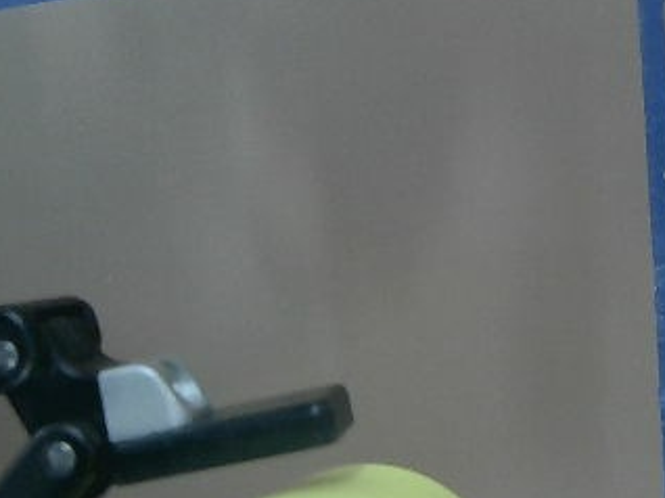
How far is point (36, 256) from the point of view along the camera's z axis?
1.567 ft

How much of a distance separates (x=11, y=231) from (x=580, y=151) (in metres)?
0.280

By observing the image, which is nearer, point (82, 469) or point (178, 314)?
point (82, 469)

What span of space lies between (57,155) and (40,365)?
0.866 feet

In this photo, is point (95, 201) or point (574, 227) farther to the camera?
point (95, 201)

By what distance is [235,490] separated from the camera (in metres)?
0.438

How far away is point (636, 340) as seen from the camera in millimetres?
348

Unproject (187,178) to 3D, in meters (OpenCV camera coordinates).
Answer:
(-0.063, -0.031, 0.432)

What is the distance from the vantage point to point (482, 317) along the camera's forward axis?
375 millimetres

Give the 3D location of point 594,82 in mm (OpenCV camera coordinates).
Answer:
(96, -61, 343)

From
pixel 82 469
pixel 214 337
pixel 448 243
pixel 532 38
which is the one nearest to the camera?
pixel 82 469

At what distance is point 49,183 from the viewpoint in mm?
468

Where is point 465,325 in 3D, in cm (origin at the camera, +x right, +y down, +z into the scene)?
(5.2, 3.0, 37.8)

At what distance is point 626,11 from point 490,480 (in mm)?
187

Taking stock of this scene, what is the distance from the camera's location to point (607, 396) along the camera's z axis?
0.356 m

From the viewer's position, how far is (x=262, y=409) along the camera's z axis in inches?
8.12

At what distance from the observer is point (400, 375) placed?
39.5 centimetres

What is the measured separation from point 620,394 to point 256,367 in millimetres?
157

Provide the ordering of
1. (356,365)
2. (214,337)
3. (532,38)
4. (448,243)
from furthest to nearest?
(214,337), (356,365), (448,243), (532,38)

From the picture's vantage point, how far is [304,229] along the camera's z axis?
408 mm

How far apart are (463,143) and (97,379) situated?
19.5 centimetres

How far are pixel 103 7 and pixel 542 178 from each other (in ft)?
0.708
